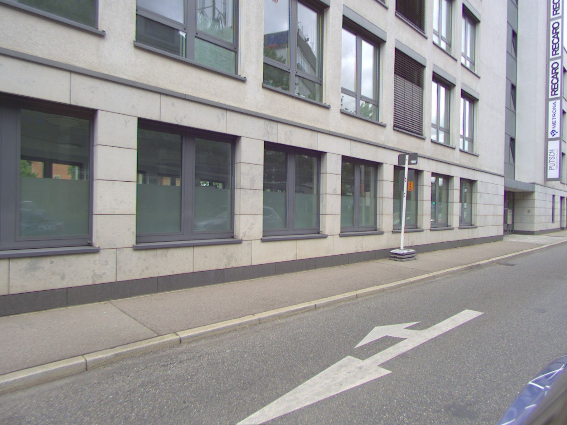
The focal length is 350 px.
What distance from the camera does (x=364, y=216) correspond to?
33.9 feet

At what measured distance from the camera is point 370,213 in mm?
10695

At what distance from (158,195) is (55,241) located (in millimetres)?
1725

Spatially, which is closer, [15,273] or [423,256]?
[15,273]

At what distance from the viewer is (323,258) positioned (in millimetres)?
8710

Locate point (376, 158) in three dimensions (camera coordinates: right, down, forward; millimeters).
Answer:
(2652, -1488, 10364)

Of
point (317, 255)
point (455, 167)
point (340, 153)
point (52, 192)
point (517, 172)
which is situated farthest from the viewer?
point (517, 172)

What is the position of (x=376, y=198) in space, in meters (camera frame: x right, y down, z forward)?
(2.79, -0.41, 10.82)

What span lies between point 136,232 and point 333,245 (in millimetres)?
4993

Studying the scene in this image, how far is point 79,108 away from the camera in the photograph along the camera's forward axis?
4.95 m

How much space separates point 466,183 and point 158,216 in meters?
14.2

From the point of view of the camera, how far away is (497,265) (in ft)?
34.9

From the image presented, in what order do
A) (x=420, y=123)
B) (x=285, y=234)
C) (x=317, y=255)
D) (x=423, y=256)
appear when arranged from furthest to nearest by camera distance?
(x=420, y=123) > (x=423, y=256) > (x=317, y=255) > (x=285, y=234)

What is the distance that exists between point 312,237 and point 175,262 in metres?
3.57

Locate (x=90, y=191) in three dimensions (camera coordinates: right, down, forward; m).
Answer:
(-2.92, -0.31, 5.13)

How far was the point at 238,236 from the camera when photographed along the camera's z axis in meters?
6.97

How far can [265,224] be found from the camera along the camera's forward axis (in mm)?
7663

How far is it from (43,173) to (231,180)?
3304mm

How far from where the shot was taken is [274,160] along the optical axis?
1192 cm

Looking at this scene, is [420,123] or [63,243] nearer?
[63,243]

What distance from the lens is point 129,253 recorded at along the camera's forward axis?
536cm

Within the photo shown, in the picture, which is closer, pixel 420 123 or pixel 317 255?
pixel 317 255

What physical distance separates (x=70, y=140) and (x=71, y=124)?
6.40ft
